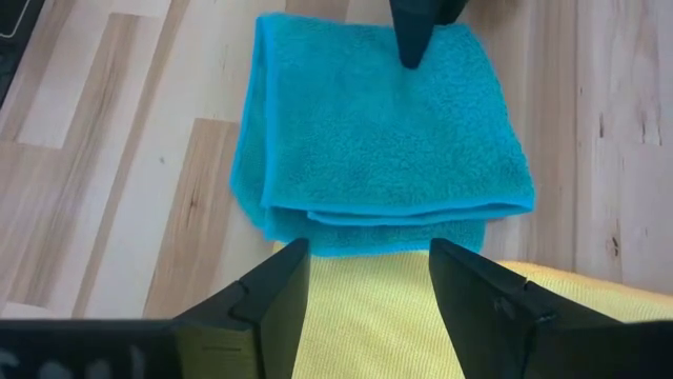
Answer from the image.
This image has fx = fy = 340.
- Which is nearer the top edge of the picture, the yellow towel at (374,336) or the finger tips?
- the finger tips
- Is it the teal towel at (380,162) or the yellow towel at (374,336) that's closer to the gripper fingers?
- the teal towel
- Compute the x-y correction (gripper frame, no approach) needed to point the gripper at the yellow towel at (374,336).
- 0.010 m to the right; 0.092 m down
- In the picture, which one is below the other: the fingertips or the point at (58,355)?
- the point at (58,355)
